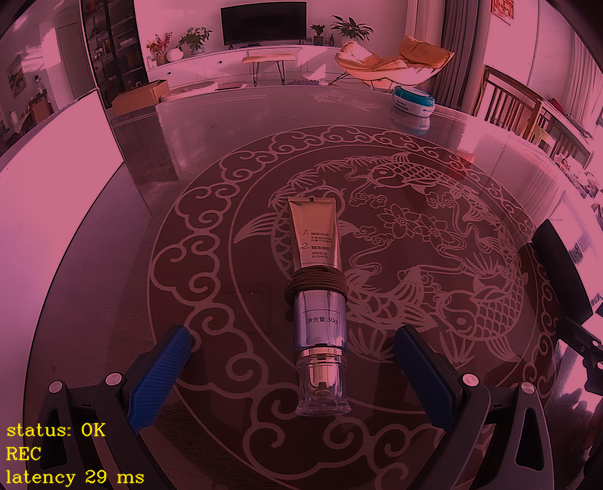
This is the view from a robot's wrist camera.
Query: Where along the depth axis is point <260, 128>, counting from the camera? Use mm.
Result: 266 mm
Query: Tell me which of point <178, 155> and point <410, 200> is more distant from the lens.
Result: point <178, 155>
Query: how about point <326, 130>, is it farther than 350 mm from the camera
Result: no
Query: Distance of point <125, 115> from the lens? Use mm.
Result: 378 mm
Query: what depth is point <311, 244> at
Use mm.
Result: 130 mm
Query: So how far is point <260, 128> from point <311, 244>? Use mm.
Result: 202 mm
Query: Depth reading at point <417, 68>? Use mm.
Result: 1336 mm
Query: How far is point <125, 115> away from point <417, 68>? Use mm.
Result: 1903 mm
